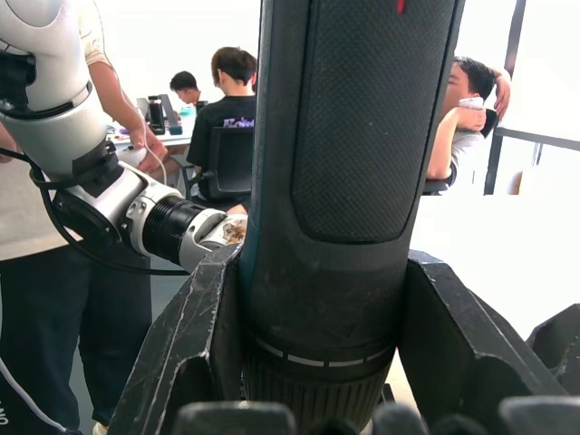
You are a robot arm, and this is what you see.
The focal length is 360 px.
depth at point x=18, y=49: 8 inches
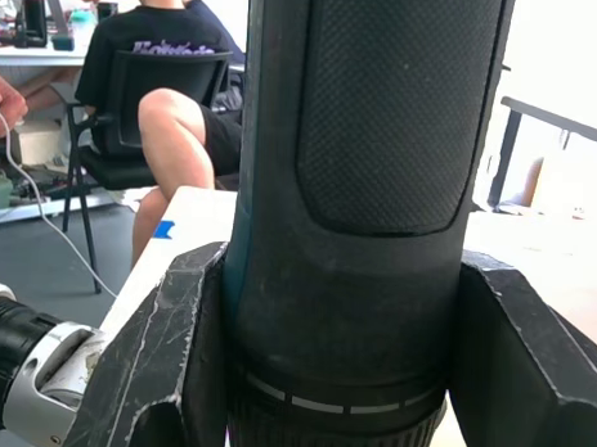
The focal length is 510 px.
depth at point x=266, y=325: 3 inches
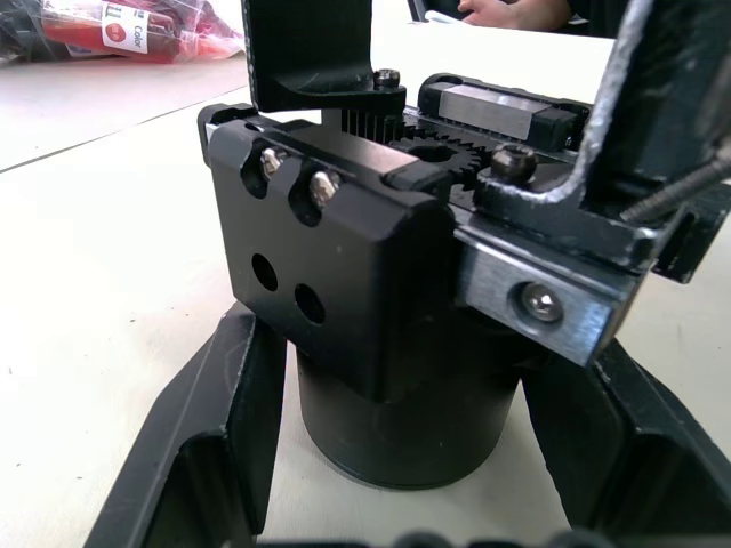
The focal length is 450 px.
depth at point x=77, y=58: 15 inches
